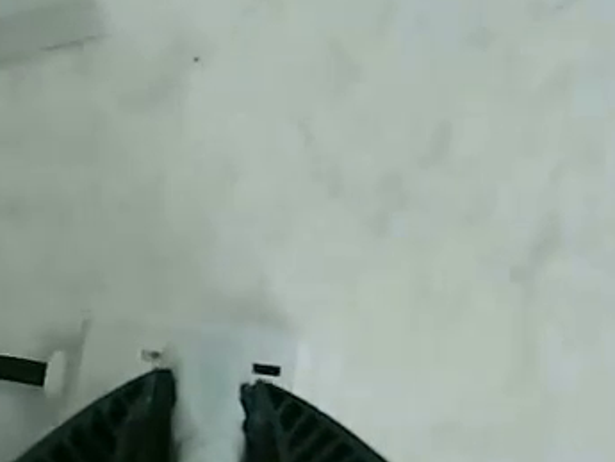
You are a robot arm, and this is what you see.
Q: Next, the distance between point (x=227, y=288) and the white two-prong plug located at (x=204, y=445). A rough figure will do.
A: 76 mm
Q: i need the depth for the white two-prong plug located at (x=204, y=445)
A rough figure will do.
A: 118 mm
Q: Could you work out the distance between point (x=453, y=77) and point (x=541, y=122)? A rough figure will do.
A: 24 mm
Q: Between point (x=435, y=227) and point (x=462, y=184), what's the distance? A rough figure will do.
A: 13 mm
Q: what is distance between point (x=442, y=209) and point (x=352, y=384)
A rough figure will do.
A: 47 mm
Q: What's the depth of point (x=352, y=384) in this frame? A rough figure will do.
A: 187 mm
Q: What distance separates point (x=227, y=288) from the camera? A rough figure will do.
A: 192 mm
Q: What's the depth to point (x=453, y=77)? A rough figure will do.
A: 208 mm
